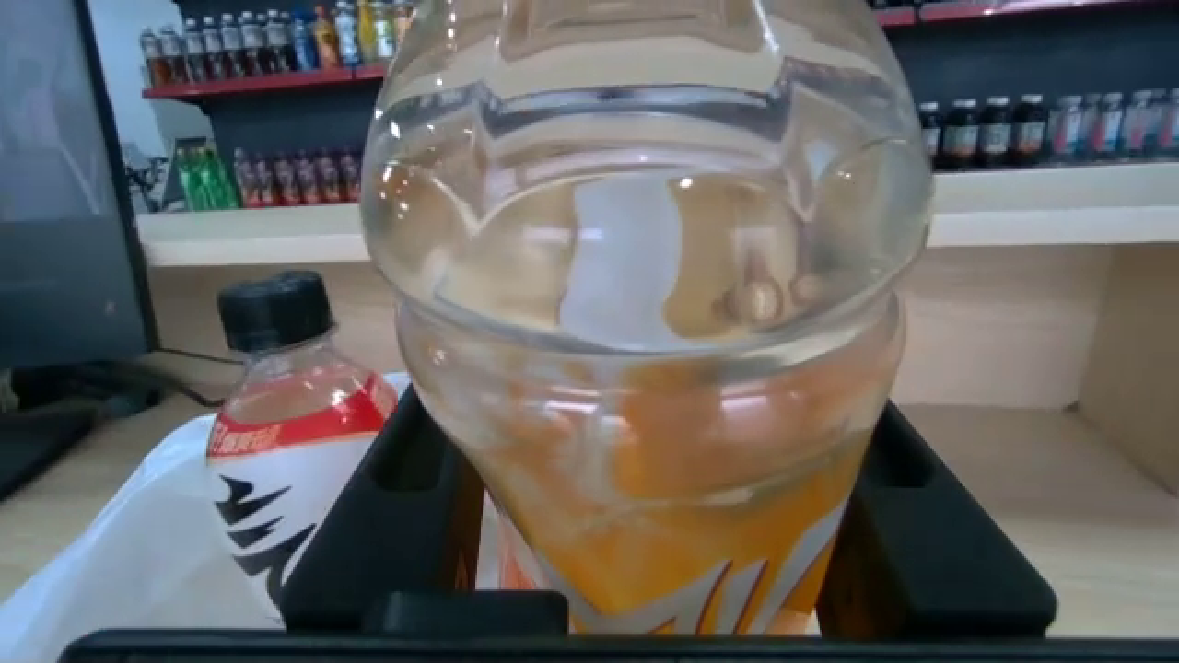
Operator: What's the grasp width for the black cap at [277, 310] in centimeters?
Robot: approx. 2.0 cm
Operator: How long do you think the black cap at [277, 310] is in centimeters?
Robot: approx. 3.0 cm
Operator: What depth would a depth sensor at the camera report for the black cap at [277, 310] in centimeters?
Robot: approx. 17.4 cm
